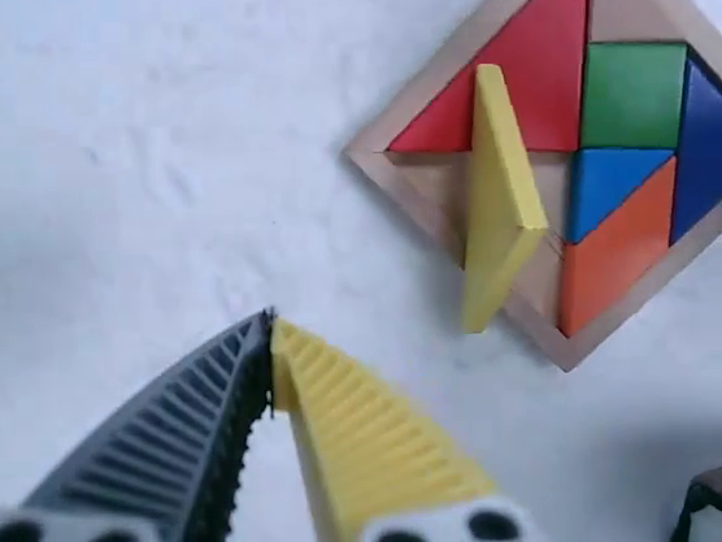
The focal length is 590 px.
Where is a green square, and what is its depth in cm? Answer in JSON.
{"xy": [631, 94], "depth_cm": 20.3}
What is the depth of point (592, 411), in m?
0.234
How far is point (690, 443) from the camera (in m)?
0.235
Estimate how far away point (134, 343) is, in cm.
23.1
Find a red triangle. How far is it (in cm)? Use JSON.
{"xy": [514, 79], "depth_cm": 20.5}
